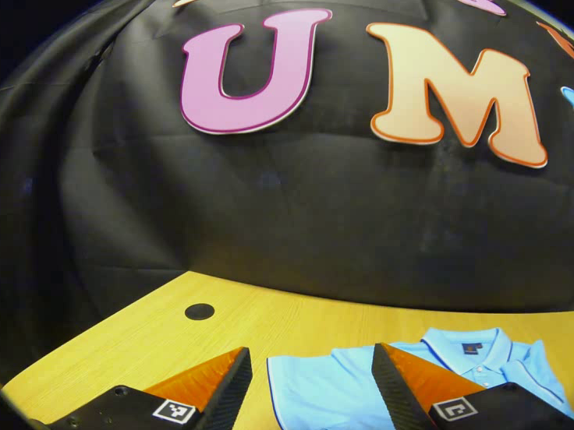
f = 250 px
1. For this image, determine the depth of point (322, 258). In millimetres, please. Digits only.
411
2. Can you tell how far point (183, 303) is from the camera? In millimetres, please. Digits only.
387
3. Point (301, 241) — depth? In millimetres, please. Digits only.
415
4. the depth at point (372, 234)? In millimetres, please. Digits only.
376
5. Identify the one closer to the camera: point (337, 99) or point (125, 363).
point (125, 363)
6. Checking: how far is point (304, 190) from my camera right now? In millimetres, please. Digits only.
394
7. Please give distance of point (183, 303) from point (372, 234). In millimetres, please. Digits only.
348
